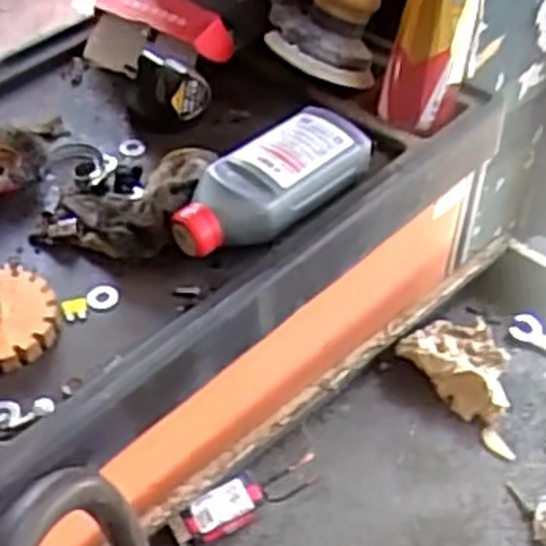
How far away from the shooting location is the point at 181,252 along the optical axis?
25.88 inches

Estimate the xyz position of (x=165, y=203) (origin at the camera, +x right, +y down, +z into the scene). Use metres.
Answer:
(-0.081, -0.052, 0.663)

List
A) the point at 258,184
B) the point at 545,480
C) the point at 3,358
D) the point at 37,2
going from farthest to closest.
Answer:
the point at 37,2
the point at 545,480
the point at 258,184
the point at 3,358

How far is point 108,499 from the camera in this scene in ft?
0.90

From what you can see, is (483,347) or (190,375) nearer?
(190,375)

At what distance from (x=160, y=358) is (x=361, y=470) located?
0.24 meters

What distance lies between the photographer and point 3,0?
8.793 ft

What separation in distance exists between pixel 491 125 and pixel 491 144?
2.2cm

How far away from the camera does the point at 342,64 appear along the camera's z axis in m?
0.75

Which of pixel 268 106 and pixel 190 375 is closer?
pixel 190 375

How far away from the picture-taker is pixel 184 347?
60.2 cm

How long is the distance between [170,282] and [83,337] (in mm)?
76

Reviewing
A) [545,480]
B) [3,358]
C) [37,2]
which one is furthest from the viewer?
[37,2]

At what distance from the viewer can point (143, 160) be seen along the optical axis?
2.430 feet

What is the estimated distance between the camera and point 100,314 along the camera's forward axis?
64.1cm

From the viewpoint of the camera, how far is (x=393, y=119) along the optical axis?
744mm

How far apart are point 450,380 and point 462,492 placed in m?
0.10

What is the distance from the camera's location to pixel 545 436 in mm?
764

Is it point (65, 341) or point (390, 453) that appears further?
point (390, 453)

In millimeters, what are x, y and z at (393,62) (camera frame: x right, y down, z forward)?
(97, -170, 721)

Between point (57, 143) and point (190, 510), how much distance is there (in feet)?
1.10

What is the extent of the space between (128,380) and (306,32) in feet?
1.15

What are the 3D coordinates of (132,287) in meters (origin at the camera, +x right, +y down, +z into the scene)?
(-0.105, 0.011, 0.654)
